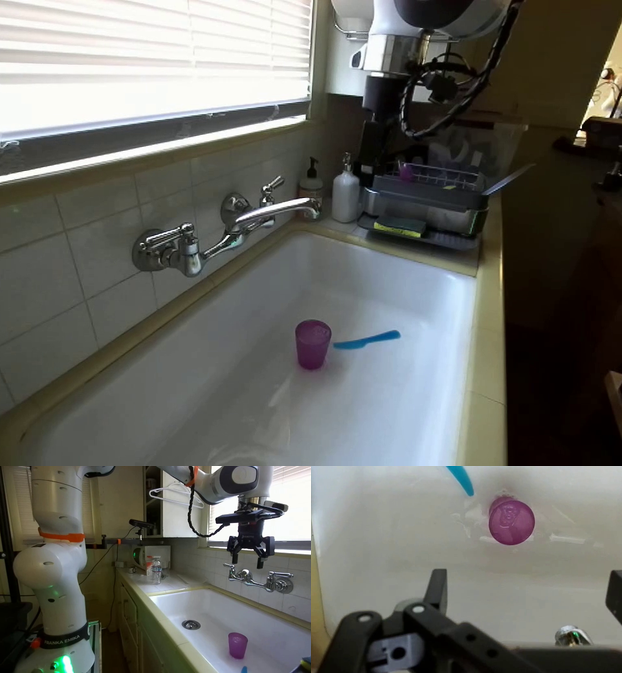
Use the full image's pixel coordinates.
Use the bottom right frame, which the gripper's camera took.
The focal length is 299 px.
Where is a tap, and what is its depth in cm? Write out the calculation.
Location: (572, 635)
Edges: (555, 635), (588, 635)
Span in the image = 588 - 555 = 33 px
True span ≈ 2.5 cm
Depth = focal length · true span / span in the image = 299 · 2.5 / 33 = 22.7 cm
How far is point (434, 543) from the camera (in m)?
0.581
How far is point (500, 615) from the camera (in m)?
0.596
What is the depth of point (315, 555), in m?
0.415
